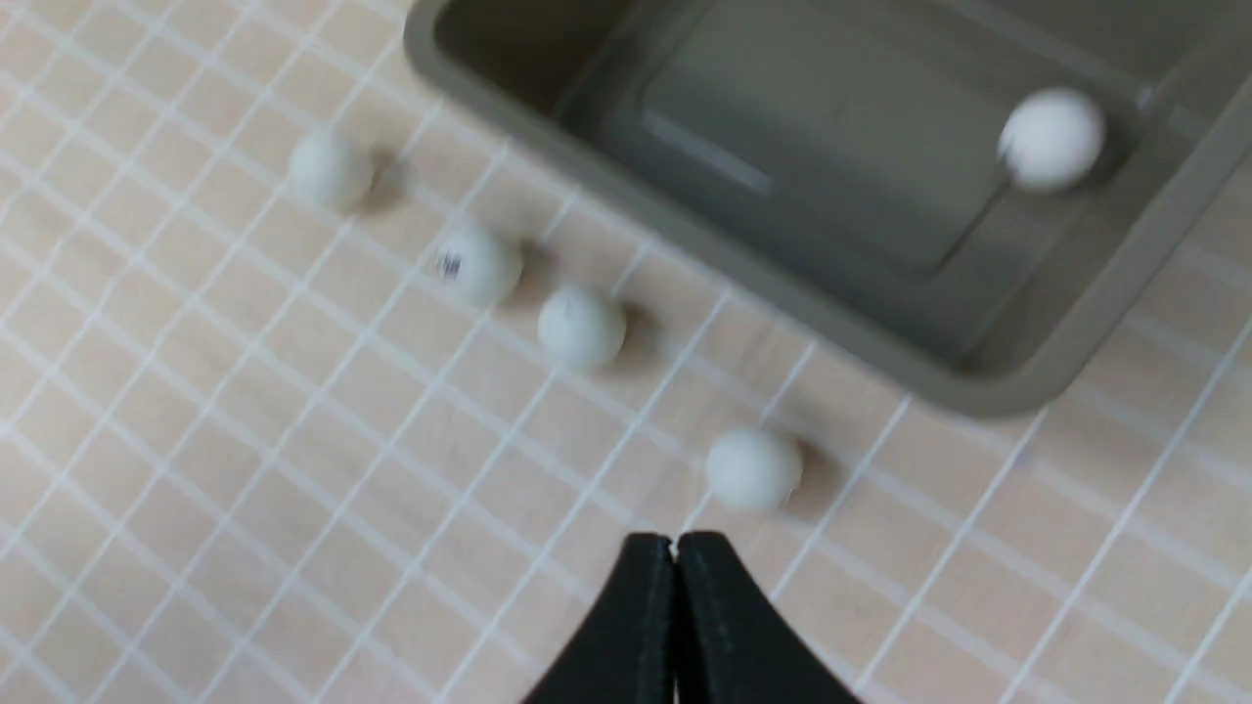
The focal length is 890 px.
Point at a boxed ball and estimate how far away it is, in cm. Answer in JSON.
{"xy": [1051, 137], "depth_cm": 36.6}
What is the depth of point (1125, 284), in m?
0.294
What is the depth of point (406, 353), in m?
0.442
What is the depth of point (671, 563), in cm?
10.3
